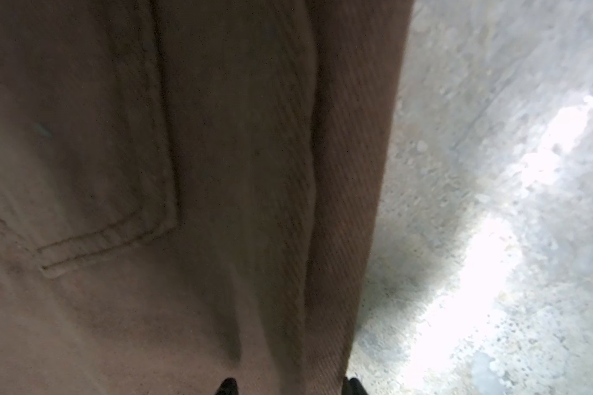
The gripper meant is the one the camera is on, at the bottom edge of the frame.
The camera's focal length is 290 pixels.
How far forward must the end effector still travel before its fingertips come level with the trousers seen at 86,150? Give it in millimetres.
about 18 millimetres

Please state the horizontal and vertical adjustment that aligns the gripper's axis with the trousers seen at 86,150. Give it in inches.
2.1 inches to the left, 2.7 inches up

